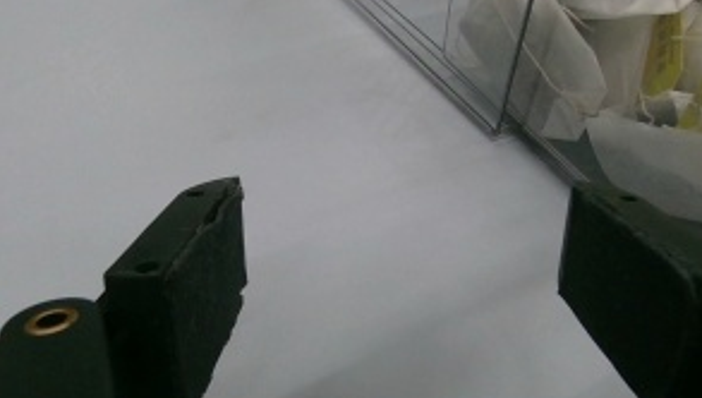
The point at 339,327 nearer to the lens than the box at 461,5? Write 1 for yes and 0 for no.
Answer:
1
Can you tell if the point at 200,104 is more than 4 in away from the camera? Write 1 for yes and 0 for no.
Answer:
1
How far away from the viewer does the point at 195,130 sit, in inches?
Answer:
Roughly 7.2 in
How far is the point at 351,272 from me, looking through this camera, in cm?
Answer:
Roughly 14.3 cm
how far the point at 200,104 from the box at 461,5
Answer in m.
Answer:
Roughly 0.100 m
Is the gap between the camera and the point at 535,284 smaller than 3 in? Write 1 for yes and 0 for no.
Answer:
0
